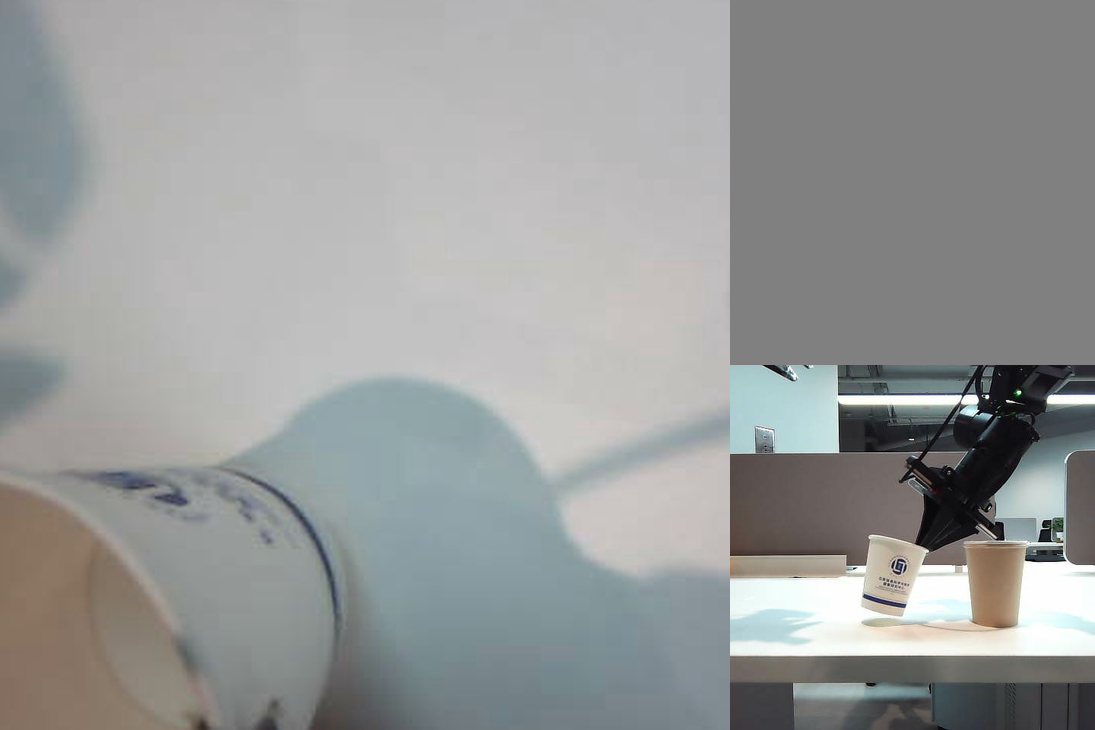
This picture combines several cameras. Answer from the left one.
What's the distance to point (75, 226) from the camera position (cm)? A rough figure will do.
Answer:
Approximately 22 cm
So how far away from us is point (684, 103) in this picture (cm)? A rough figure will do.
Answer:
Approximately 16 cm
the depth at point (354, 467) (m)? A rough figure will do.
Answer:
Approximately 0.19 m
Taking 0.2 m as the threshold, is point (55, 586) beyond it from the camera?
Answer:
No
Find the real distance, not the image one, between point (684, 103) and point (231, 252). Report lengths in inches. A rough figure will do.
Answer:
Approximately 4 in
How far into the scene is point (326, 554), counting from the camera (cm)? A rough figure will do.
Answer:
Approximately 17 cm
